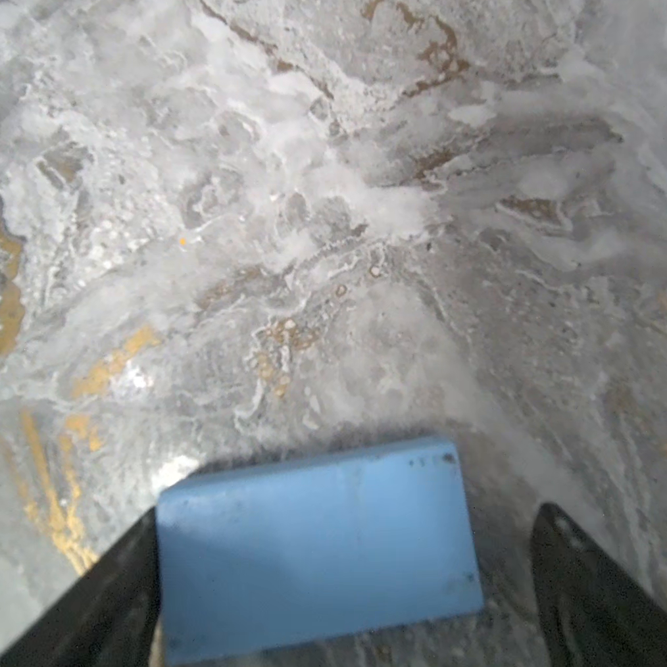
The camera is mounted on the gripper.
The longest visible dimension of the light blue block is 5.9 centimetres.
